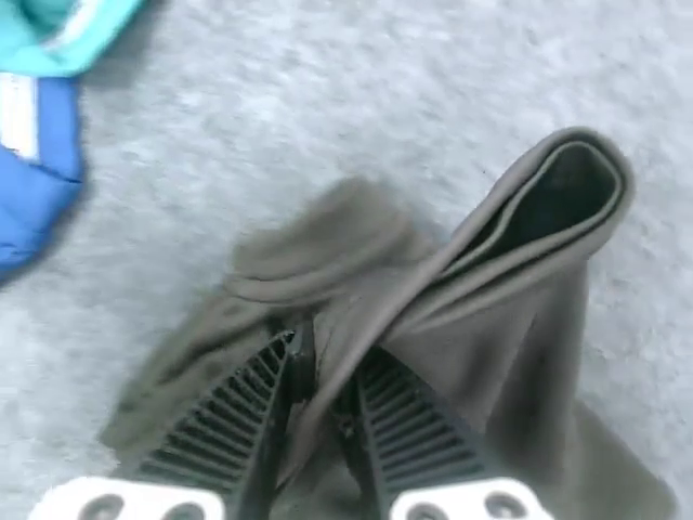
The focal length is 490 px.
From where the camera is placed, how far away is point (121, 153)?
18.3cm

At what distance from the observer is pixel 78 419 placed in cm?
18.6

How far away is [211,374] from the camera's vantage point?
0.166 m

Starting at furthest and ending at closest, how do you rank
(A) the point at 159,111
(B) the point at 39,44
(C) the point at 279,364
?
(A) the point at 159,111
(B) the point at 39,44
(C) the point at 279,364

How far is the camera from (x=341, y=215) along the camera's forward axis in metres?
0.162

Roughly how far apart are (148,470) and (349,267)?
0.308 feet

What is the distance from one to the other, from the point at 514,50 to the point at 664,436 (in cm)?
16.6

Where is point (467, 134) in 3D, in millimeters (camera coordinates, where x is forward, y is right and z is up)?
(191, 43, 49)

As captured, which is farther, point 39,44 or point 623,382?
point 623,382

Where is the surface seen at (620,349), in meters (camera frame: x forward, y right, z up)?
(0.197, 0.106, -0.036)

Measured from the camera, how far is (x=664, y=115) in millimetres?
197

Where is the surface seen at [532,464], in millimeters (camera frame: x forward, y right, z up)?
(170, 60, -70)

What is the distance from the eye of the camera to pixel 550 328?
16.5 centimetres

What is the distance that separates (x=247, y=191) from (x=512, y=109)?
108mm

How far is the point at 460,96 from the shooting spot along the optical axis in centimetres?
19.1

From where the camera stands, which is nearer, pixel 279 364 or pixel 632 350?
pixel 279 364

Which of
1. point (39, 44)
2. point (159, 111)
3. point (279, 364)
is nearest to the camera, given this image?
point (279, 364)

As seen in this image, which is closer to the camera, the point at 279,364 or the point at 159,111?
the point at 279,364

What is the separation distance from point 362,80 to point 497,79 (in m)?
0.053

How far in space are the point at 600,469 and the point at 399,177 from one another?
131mm

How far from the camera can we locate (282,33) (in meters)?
0.186

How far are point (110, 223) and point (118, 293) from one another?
26 millimetres

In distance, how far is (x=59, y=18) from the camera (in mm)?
174
